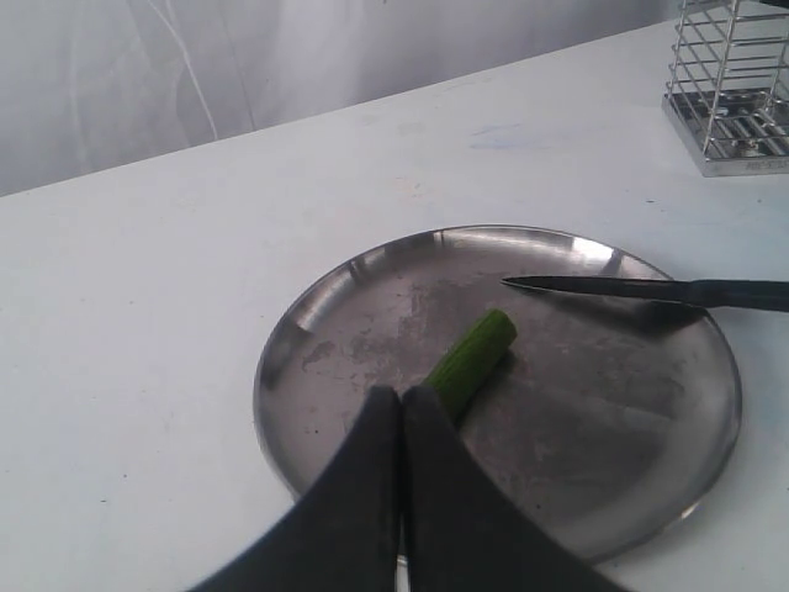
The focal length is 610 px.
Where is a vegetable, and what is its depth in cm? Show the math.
Location: (471, 361)
Edges: (453, 347), (490, 376)
Apparent size = √((490 − 453)² + (376 − 347)²) = 47 px
Real size ≈ 2.6 cm
Depth = focal length × real size / apparent size = 610 × 2.6 / 47 = 33.7 cm
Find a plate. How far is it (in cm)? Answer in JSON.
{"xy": [307, 308], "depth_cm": 38.7}
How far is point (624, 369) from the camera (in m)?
0.33
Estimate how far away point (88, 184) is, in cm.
63.8
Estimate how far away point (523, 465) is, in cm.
28.6
